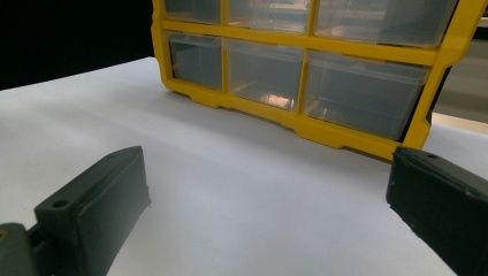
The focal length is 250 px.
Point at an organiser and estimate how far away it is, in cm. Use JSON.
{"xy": [330, 66], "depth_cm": 26.8}
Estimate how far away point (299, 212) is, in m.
0.21
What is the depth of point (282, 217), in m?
0.21
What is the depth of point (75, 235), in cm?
5.6
